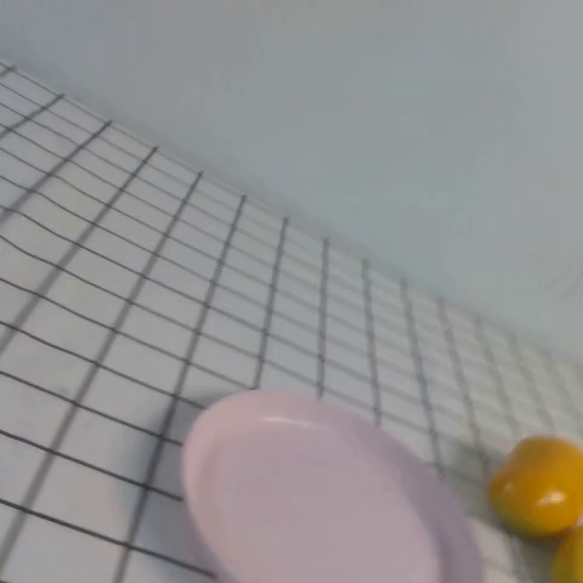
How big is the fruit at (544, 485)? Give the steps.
Real size ~ 7.5 cm
Opposite edges: (513, 528), (575, 446)
Size in the image = sqrt((575 - 513)**2 + (528 - 446)**2) = 103 px
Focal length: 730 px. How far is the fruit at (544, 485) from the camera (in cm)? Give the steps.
Distance = focal length * real size / size in the image = 730 * 7.5 / 103 = 53.2 cm
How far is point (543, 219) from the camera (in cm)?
79.7
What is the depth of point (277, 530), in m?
0.395
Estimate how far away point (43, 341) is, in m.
0.418
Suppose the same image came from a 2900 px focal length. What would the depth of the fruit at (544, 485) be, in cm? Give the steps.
Distance = focal length * real size / size in the image = 2900 * 7.5 / 103 = 211.2 cm
